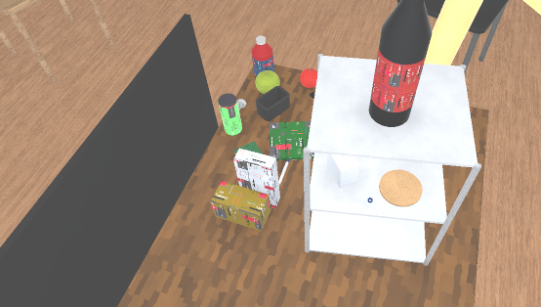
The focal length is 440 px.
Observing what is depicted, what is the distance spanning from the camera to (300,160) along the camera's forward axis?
1260 millimetres

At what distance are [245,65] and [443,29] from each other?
4.951ft

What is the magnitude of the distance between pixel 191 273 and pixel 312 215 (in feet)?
1.078

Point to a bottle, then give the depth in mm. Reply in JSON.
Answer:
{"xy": [262, 56], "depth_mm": 1374}

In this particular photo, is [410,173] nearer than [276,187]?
Yes

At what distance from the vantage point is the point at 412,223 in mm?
1110

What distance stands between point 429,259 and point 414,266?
0.156 ft

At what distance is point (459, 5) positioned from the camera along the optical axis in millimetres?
973

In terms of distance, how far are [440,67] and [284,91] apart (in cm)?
58.4

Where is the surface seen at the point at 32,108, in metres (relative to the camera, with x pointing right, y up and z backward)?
(-1.208, 0.233, -2.339)

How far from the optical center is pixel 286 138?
129.9cm

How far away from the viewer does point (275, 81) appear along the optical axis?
137.9cm

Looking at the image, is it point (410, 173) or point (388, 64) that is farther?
point (410, 173)

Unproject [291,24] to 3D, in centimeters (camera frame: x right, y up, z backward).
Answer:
(12.8, 77.6, -262.3)

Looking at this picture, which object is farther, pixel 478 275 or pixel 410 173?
pixel 478 275

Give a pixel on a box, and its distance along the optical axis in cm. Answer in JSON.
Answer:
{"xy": [241, 205], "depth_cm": 109.5}

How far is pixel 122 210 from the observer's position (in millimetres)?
1402

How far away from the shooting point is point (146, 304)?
1.051m

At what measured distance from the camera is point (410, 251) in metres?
1.066
